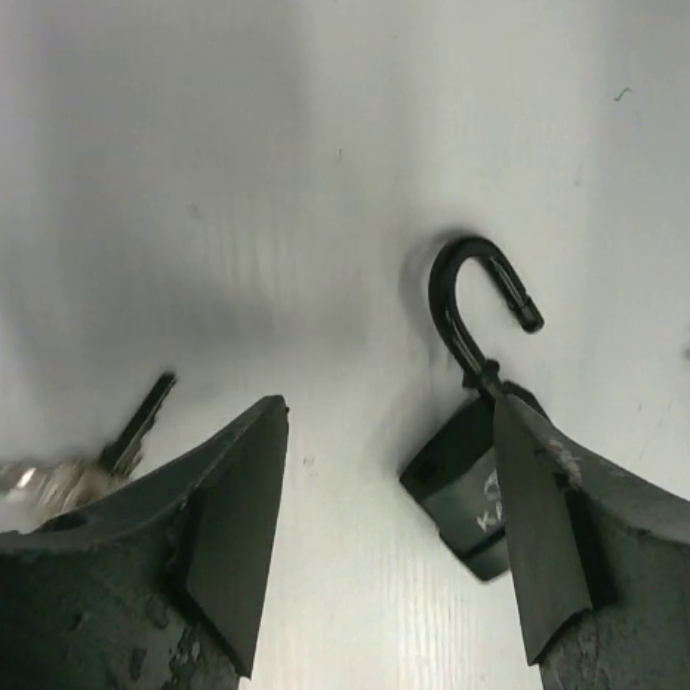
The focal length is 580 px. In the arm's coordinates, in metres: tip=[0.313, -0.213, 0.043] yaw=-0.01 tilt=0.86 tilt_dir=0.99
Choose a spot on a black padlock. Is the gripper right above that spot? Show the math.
Black padlock: pixel (450, 476)
Spot straight below the gripper: (334, 381)
Error right in the image: about 0.031 m
Error up in the image: about -0.032 m
Image right, in the arm's axes = (cos(yaw), sin(yaw)) = (cos(-0.01), sin(-0.01)) = (1.000, -0.010)
Image up, in the arm's axes = (-sin(yaw), cos(yaw)) = (0.010, 1.000)
Move = error right * image right + error up * image up = 0.031 * (1.000, -0.010) + (-0.032) * (0.010, 1.000) = (0.031, -0.032) m
New position = tip + move = (0.313, -0.213) + (0.031, -0.032) = (0.344, -0.245) m
Length of the move = sqrt(0.031^2 + (-0.032)^2) = 0.045 m
Lined up (within 0.02 m)? 0.045 >= 0.02, so no
